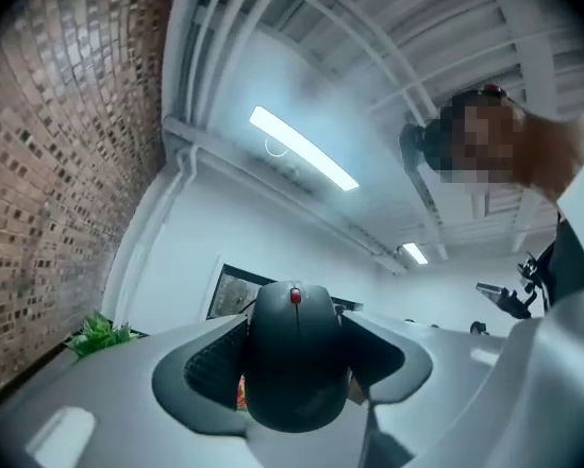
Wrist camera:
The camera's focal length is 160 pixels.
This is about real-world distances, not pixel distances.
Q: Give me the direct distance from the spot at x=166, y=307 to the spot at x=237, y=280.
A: Approximately 104.0 centimeters.
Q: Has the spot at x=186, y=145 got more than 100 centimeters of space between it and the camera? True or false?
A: True.
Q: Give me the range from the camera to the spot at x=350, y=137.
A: 155.6 centimeters or so.
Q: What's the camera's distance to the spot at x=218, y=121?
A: The camera is 173.9 centimeters from the spot at x=218, y=121.
